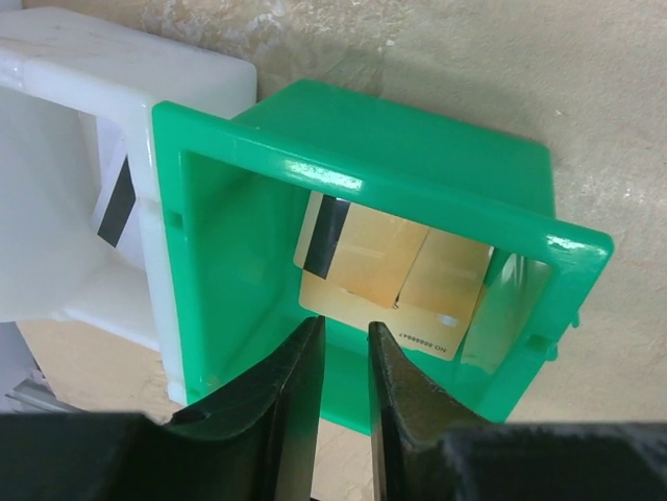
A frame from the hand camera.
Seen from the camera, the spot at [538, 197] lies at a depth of 5 inches.
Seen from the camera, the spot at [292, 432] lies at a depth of 3 inches.
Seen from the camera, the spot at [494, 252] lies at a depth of 7 inches.
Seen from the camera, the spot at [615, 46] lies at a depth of 5 inches.
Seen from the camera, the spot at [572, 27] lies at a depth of 6 inches.
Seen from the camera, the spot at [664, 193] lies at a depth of 6 inches.
